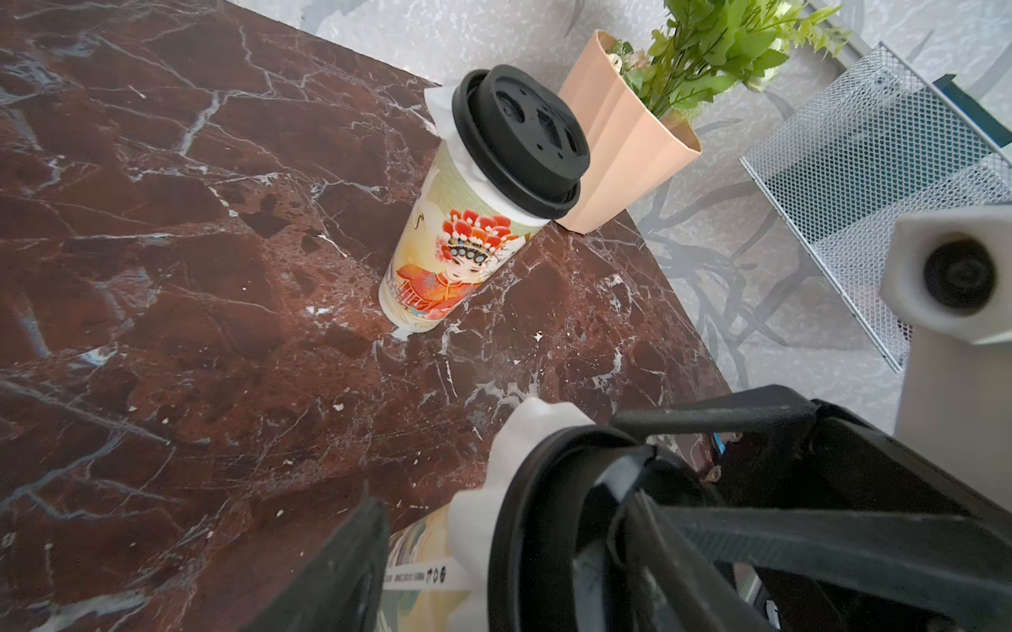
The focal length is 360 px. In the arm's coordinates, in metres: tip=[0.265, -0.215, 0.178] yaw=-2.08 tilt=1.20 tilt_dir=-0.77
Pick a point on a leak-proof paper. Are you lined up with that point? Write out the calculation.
Leak-proof paper: pixel (519, 437)
Where the gripper would land if it went straight down: (503, 515)
Offset right in the picture ≈ 0.013 m
Offset up in the picture ≈ 0.026 m
Picture right, in the arm's axes = (cos(yaw), sin(yaw)) = (cos(-2.08), sin(-2.08)) = (-0.487, -0.873)
Picture up, in the arm's axes = (-sin(yaw), cos(yaw)) = (0.873, -0.487)
Move = offset right × picture right + offset up × picture up = 0.013 × (-0.487, -0.873) + 0.026 × (0.873, -0.487) = (0.016, -0.024) m
Goal = tip + move = (0.265, -0.215) + (0.016, -0.024) = (0.281, -0.239) m
Distance to move = √(0.016² + (-0.024)²) = 0.029 m
Lined up (within 0.02 m)? 0.029 ≥ 0.02, so no
